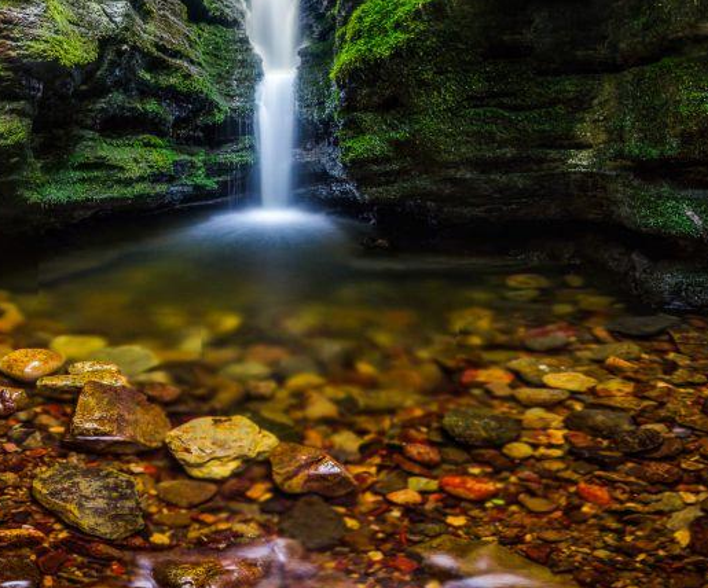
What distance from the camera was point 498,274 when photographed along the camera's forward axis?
5419 millimetres

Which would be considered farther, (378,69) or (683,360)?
(378,69)

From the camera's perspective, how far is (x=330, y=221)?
7116mm

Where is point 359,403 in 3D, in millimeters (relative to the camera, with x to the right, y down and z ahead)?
(5, 614, 3565)

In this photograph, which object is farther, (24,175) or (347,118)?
(347,118)

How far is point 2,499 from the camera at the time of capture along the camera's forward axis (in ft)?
8.16

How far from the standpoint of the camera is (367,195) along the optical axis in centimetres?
594

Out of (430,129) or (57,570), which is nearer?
(57,570)

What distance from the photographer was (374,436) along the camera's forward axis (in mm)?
3288

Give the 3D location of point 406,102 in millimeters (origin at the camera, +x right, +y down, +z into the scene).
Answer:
(481, -1858, 5526)

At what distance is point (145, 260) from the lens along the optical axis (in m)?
5.51

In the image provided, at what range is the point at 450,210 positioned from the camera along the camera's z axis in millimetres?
5735

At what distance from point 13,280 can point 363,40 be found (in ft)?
13.1

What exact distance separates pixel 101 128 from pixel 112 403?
360cm

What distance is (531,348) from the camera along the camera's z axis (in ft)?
13.8

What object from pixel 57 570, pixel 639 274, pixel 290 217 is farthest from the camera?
pixel 290 217

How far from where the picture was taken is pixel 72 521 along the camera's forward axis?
2424 millimetres

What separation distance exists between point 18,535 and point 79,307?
2332mm

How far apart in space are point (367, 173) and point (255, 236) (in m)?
1.52

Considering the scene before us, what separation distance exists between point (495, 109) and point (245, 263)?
276 cm

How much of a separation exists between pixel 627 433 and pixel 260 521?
190cm

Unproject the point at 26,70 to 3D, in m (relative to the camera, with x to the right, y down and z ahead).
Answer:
(-2.62, -1.79, 4.16)

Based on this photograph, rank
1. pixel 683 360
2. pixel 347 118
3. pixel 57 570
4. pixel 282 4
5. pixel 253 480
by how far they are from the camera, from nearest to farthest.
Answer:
pixel 57 570 → pixel 253 480 → pixel 683 360 → pixel 347 118 → pixel 282 4
